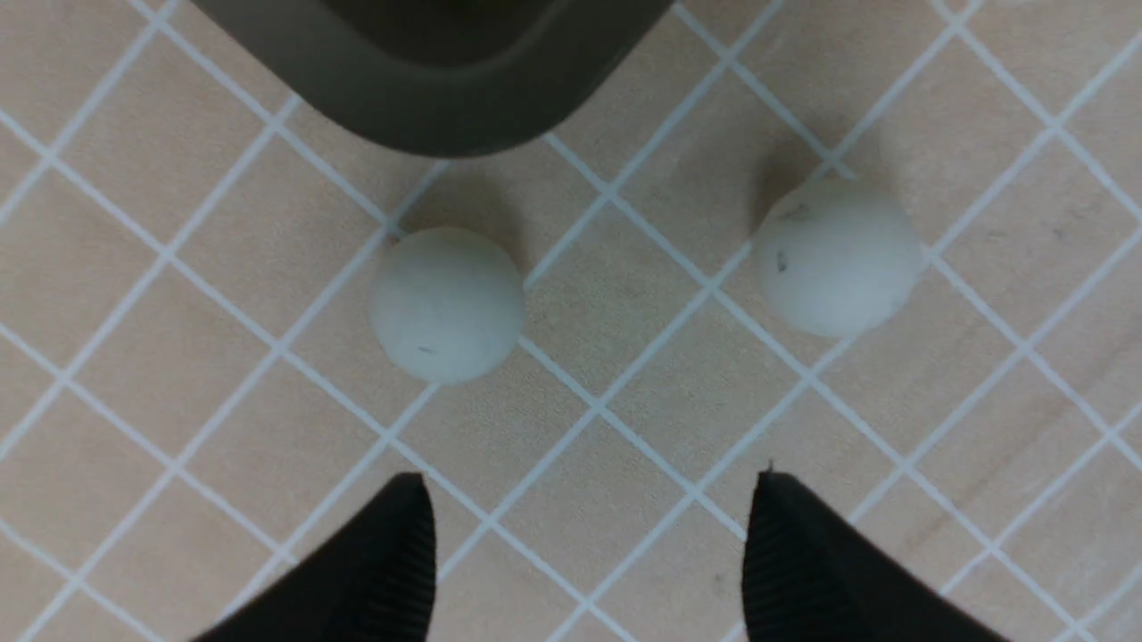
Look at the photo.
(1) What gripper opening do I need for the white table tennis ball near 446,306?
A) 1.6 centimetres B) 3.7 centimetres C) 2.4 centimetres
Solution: B
